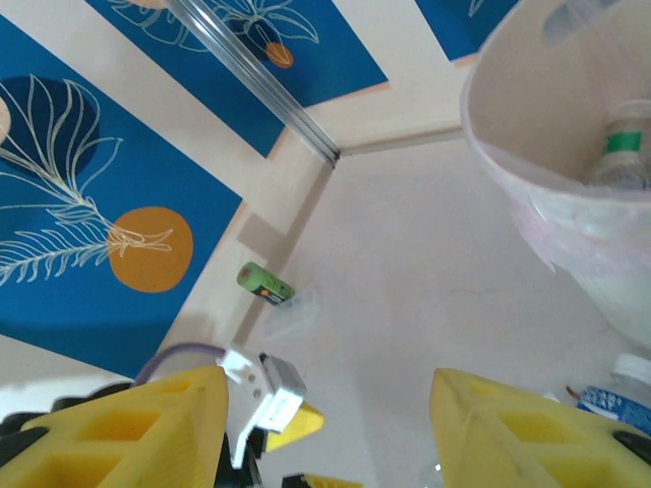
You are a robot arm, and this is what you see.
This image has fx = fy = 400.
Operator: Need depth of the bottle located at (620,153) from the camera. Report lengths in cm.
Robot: The distance between the lens and the bottle located at (620,153) is 34.5cm.
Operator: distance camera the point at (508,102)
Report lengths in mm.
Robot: The point at (508,102) appears at a camera distance of 323mm.
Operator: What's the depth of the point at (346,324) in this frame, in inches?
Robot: The distance from the camera to the point at (346,324) is 25.9in.
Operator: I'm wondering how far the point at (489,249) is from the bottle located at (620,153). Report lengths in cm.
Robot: The distance separating the bottle located at (620,153) and the point at (489,249) is roughly 23.2cm.
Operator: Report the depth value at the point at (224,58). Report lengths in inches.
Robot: In camera coordinates, the point at (224,58) has a depth of 31.8in.
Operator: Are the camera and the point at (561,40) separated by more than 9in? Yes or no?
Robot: yes
